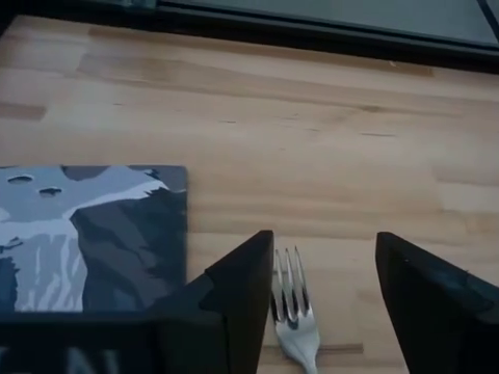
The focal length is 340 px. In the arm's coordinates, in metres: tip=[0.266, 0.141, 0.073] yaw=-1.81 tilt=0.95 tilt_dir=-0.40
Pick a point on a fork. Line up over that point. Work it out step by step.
Fork: pixel (288, 286)
Going straight down, the gripper lands at: (285, 309)
Error right in the picture ≈ 0.002 m
Error up in the picture ≈ 0.013 m
Picture right, in the arm's axes = (cos(yaw), sin(yaw)) = (cos(-1.81), sin(-1.81)) = (-0.237, -0.972)
Picture up, in the arm's axes = (-sin(yaw), cos(yaw)) = (0.972, -0.237)
Move = error right * picture right + error up * picture up = 0.002 * (-0.237, -0.972) + 0.013 * (0.972, -0.237) = (0.012, -0.005) m
New position = tip + move = (0.266, 0.141) + (0.012, -0.005) = (0.278, 0.136) m
Length of the move = sqrt(0.012^2 + (-0.005)^2) = 0.013 m
Lined up to begin with (within 0.02 m)? 0.013 < 0.02, so yes
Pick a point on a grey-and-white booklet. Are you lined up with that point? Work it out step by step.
Grey-and-white booklet: pixel (62, 234)
Going straight down, the gripper lands at: (285, 309)
Error right in the picture ≈ -0.116 m
Error up in the picture ≈ 0.030 m
Picture right, in the arm's axes = (cos(yaw), sin(yaw)) = (cos(-1.81), sin(-1.81)) = (-0.237, -0.972)
Picture up, in the arm's axes = (-sin(yaw), cos(yaw)) = (0.972, -0.237)
Move = error right * picture right + error up * picture up = -0.116 * (-0.237, -0.972) + 0.030 * (0.972, -0.237) = (0.057, 0.106) m
New position = tip + move = (0.266, 0.141) + (0.057, 0.106) = (0.323, 0.247) m
Length of the move = sqrt(0.057^2 + 0.106^2) = 0.120 m
Lined up (within 0.02 m)? 0.120 >= 0.02, so no
